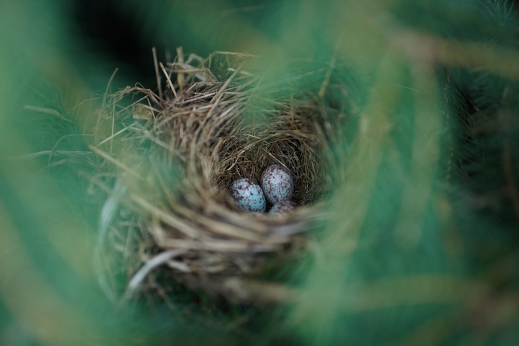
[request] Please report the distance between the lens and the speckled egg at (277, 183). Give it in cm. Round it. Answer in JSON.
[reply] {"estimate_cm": 27}
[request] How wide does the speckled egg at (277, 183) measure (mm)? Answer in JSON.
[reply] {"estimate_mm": 16}
